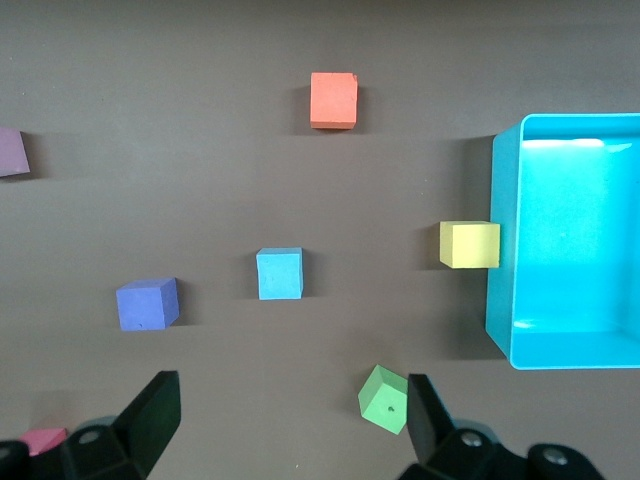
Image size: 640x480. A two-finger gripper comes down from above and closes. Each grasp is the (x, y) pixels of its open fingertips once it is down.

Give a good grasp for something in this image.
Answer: [[254, 272], [308, 271]]

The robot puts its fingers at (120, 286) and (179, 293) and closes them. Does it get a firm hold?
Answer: Yes

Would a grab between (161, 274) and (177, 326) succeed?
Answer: Yes

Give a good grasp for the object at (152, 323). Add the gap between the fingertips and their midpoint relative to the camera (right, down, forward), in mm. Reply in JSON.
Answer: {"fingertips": [[141, 274], [148, 331]], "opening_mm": 86, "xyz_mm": [-258, 90, 561]}

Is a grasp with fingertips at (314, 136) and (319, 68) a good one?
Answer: Yes

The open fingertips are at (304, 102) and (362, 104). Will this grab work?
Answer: Yes

